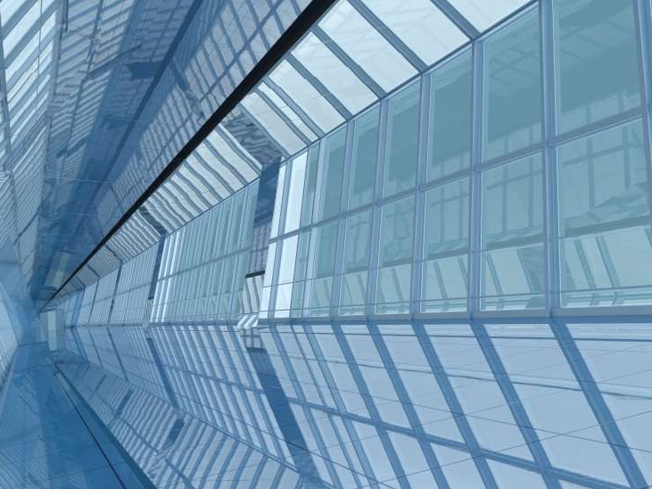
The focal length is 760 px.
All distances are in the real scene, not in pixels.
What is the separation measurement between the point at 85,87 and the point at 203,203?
60.8 feet

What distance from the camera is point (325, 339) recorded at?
1305 centimetres

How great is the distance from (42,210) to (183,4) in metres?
16.7

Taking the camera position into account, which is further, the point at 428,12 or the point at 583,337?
the point at 428,12

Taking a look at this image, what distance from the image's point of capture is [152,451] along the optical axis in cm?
560

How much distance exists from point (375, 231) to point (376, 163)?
1.43 meters

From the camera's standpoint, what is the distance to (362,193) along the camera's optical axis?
39.1m

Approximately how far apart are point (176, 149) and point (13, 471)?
9228mm

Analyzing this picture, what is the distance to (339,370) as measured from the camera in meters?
8.51

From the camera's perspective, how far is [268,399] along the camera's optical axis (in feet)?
23.7

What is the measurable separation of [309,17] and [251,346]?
7214 millimetres

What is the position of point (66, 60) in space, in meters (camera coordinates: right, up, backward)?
(-3.33, 2.26, -9.34)

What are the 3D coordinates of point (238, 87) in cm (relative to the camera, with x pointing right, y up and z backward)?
(-126, 219, -1085)

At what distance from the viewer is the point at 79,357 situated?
20.0 metres

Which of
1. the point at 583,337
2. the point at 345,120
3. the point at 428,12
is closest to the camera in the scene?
the point at 583,337

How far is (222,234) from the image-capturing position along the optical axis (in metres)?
52.7

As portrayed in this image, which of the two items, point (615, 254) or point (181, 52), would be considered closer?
point (181, 52)

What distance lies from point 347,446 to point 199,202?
23.6 metres

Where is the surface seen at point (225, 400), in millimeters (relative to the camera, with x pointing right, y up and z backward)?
(-933, -1352, -7622)

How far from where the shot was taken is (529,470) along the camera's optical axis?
3.74m

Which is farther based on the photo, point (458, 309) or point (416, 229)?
point (458, 309)

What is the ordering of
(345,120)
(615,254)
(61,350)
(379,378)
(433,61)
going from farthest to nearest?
(615,254) → (61,350) → (345,120) → (433,61) → (379,378)

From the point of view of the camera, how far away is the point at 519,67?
43827mm
